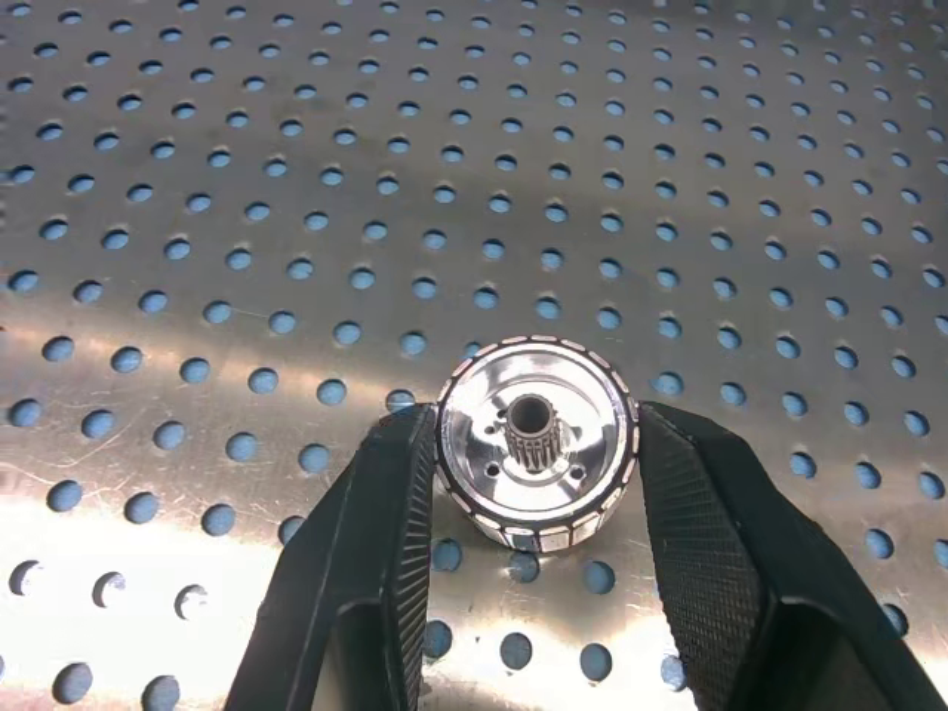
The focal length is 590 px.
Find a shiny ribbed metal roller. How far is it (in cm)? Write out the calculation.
Pixel: (538, 430)
Endpoints: (537, 336), (537, 550)
Span in the image = 550 - 336 = 214 px
Actual span: about 4.3 cm
Distance = focal length * actual span / span in the image = 590 * 4.3 / 214 = 11.9 cm
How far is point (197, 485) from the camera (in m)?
0.150
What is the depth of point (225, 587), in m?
0.140
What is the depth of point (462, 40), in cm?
24.1
